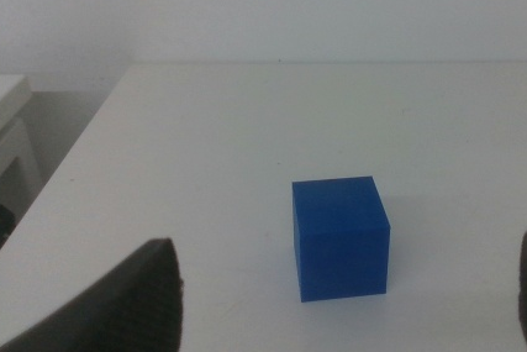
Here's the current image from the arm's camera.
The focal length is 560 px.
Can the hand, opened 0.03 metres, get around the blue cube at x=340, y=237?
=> no
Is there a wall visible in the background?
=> Yes, a pale wall.
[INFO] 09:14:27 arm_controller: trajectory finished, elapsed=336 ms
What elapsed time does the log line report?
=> 336 ms
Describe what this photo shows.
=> A plain blue cube sits on a white tabletop with a pale wall behind it. Dark, blurry gripper fingers show at the lower left and at the right edge. The rest of the tabletop is mostly empty.
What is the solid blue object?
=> It is a cube-shaped block.
